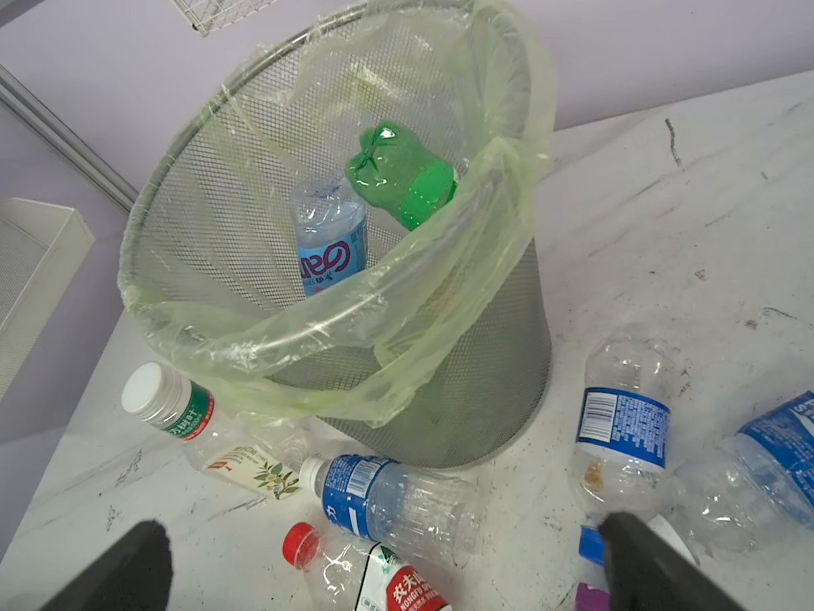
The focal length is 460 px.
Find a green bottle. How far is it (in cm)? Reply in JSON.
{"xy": [402, 175], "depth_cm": 35.8}
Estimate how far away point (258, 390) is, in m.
0.204
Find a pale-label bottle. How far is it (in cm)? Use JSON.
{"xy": [332, 239], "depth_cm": 39.4}
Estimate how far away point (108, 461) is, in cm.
60.4
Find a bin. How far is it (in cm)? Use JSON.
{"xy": [511, 378], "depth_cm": 32.7}
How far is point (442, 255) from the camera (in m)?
0.183
